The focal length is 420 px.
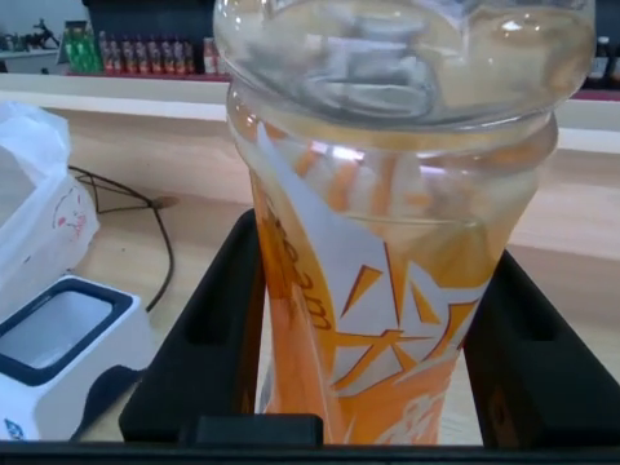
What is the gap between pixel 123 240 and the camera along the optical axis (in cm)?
58.5

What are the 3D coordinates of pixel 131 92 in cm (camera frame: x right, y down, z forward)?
(-23.6, -18.5, 56.9)

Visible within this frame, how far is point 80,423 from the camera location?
31.2cm

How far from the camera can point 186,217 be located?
2.086 ft

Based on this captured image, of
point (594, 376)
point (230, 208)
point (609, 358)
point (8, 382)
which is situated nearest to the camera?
point (594, 376)

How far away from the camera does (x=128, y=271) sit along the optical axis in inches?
20.31

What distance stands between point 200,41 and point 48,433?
2.169m

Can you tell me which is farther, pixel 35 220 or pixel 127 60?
pixel 127 60

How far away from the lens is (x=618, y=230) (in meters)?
0.450

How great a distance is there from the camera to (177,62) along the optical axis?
2038mm

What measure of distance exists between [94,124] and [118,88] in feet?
0.524

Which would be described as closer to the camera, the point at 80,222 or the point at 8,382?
the point at 8,382

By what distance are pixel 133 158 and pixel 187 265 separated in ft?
0.993

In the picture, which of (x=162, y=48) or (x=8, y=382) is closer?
(x=8, y=382)

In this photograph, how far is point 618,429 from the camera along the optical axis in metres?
0.063

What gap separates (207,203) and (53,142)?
0.251 metres

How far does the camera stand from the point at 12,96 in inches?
24.16

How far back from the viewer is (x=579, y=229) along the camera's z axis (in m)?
0.467

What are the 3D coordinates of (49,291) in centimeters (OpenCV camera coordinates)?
(-22.0, 5.0, 36.6)

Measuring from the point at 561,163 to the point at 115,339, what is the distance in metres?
0.458

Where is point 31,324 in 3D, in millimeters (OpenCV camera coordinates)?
(-218, 73, 339)

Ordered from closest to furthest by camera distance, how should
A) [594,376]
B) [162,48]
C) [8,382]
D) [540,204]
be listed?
1. [594,376]
2. [8,382]
3. [540,204]
4. [162,48]

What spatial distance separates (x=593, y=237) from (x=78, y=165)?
0.821 meters
